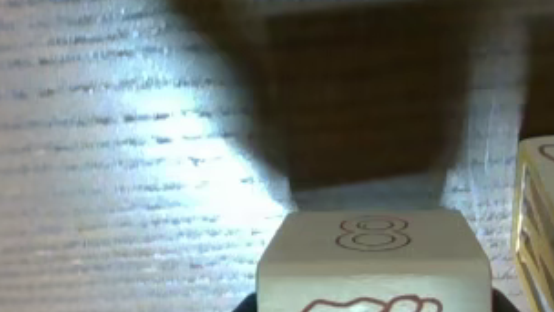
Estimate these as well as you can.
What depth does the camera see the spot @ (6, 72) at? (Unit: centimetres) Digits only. 9.8
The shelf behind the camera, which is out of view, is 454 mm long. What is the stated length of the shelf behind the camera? 454 mm
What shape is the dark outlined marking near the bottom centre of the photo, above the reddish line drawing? It is shaped like a figure eight, with two rounded loops.
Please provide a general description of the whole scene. A pale block with line markings stands at the bottom of the view, and part of another object with a yellowish edge appears at the right. Behind them is a light, finely striped surface with a bright glare on the left and a dark brown area across the upper middle.
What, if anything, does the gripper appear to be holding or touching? Apparently a pale block
